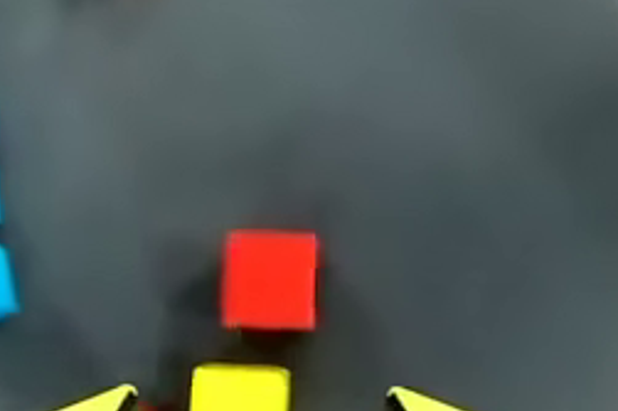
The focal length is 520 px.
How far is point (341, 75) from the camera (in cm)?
21.7
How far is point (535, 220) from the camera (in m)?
0.193
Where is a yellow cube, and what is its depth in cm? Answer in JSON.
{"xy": [240, 409], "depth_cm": 15.8}
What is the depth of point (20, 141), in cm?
22.6
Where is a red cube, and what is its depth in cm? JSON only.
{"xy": [272, 264], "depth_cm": 17.0}
